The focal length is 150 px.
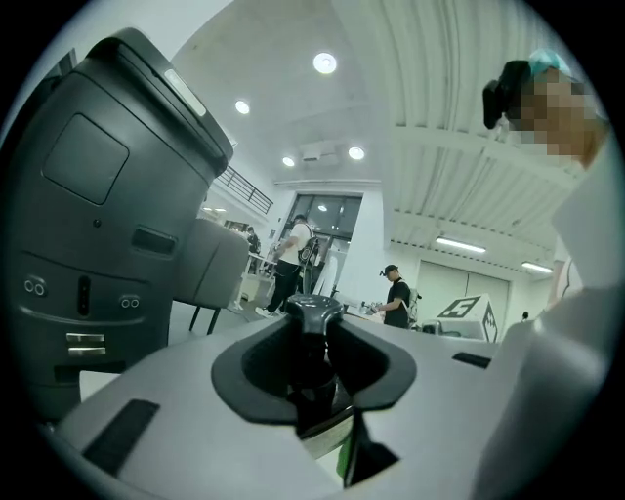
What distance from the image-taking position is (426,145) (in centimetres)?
116.3

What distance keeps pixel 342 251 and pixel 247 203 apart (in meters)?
4.139

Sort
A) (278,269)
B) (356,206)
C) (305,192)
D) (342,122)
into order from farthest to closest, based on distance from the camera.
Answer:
(305,192) > (356,206) > (342,122) > (278,269)

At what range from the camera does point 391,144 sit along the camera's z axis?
1299mm

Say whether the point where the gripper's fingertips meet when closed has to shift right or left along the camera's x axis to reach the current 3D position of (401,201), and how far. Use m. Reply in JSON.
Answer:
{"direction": "right", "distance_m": 1.729}

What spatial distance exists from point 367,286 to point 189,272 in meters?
4.495

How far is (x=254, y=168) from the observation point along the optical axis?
5.406 m

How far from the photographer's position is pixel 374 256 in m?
4.386

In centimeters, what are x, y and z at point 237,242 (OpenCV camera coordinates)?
(-33.8, -1.0, 64.9)

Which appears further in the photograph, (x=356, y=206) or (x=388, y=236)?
(x=356, y=206)

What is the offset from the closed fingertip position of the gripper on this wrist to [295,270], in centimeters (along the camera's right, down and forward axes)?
(-20.0, 27.5, 178.6)

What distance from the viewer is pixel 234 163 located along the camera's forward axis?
468.2 centimetres

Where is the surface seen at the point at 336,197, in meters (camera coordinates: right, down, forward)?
(1.066, -1.914, 5.745)

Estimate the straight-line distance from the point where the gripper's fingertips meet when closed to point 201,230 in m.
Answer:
0.614

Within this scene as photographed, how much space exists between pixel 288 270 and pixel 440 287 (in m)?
4.413

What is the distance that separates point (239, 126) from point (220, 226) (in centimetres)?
568.6

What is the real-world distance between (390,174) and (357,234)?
3.146 metres

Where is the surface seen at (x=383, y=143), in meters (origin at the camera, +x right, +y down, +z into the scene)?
(0.806, -1.123, 1.330)

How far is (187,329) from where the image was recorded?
84.6cm

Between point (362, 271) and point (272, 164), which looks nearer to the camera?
point (362, 271)

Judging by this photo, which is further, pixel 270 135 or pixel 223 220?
pixel 223 220

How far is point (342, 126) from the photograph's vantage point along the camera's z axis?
3390 millimetres

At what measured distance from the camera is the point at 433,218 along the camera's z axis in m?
2.459

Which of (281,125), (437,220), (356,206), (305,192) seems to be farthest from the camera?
(305,192)

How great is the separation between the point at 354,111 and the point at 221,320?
15.904 ft

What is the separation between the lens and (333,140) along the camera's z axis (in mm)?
3927

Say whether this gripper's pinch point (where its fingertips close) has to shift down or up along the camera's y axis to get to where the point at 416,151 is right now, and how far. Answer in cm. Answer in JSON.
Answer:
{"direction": "up", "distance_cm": 122.2}
